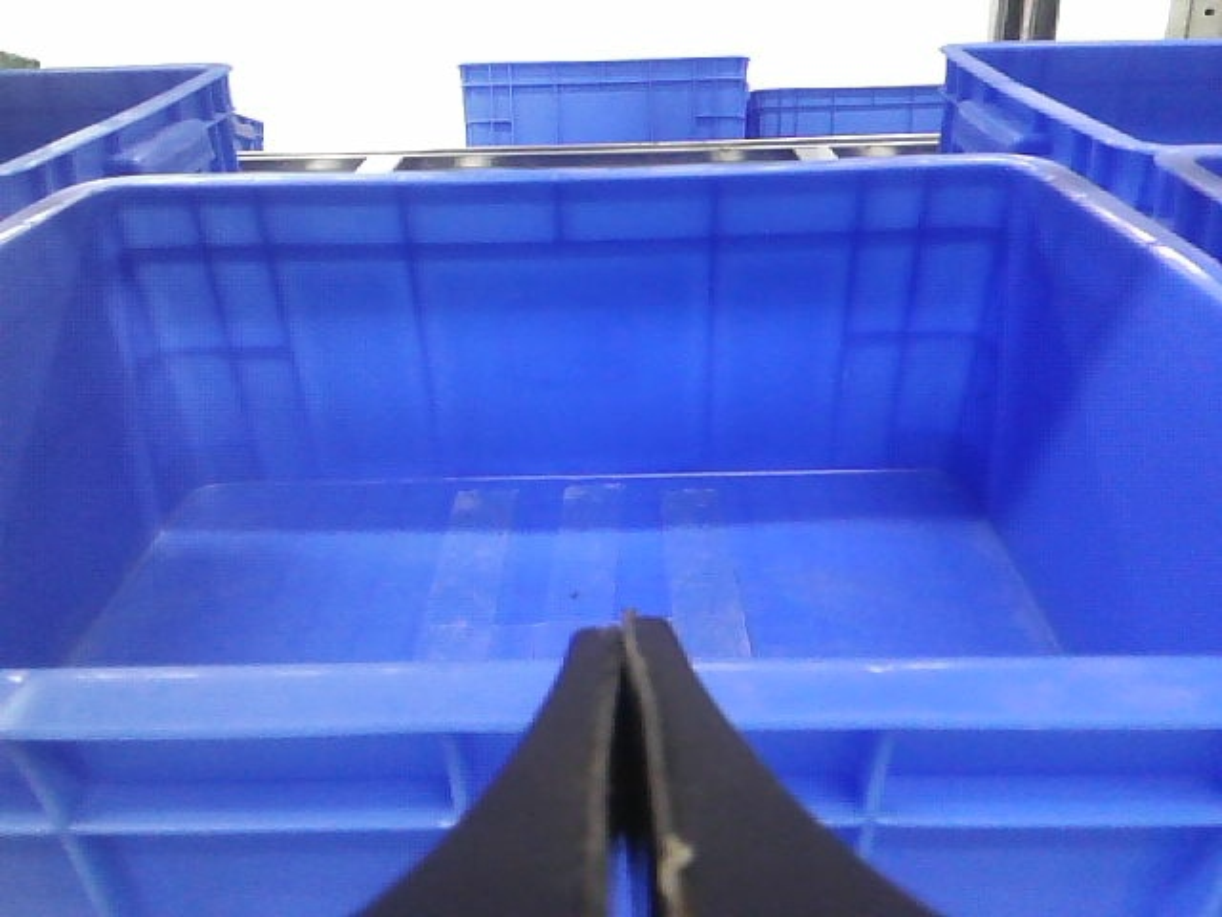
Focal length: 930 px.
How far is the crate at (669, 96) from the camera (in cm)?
118.8
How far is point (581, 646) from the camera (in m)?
0.11
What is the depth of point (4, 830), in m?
0.16
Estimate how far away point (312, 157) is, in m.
1.03
